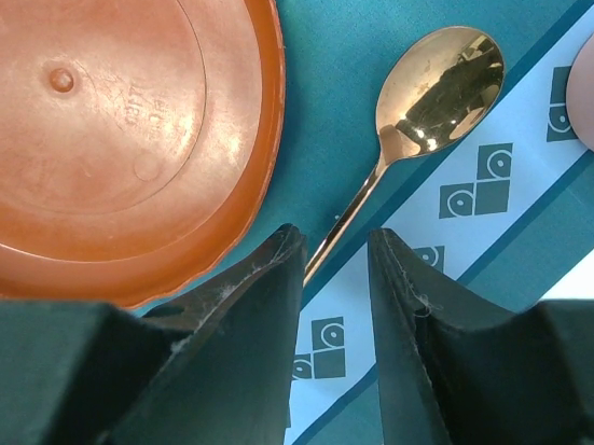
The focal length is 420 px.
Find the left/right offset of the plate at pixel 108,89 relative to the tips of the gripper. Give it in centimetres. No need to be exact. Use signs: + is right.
-9
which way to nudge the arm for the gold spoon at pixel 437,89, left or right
right
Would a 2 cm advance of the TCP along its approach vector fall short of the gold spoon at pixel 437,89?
Yes
